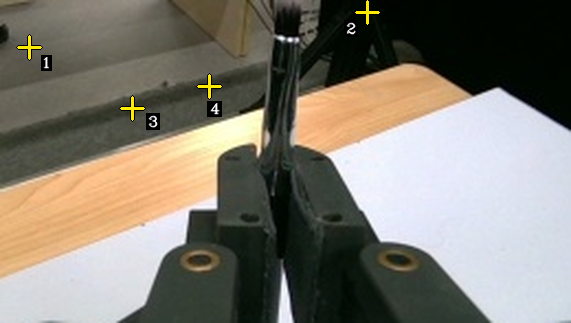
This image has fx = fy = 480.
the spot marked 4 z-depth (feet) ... 5.1
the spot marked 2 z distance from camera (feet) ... 4.7
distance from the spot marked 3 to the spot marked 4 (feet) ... 0.9
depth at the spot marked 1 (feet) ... 5.2
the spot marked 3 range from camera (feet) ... 4.7
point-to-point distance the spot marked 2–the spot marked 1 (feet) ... 3.8
